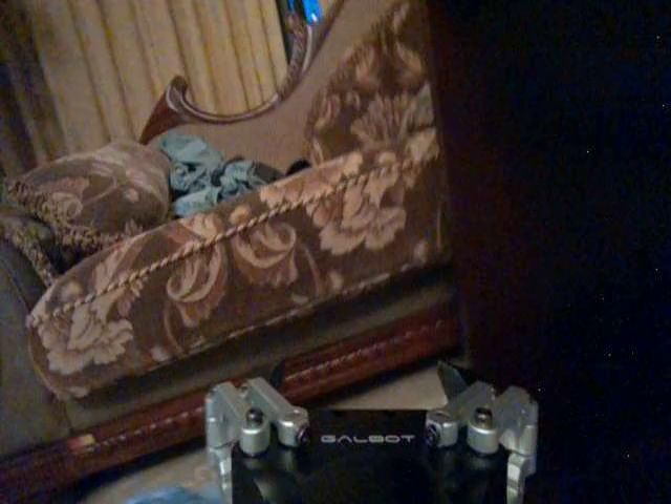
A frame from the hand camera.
| depth of pixel (x=51, y=476) (centimeters) | 83 |
| pixel (x=68, y=92) vs pixel (x=250, y=355) farther | pixel (x=68, y=92) |
| pixel (x=55, y=43) z distance from camera (centimeters) | 194 |
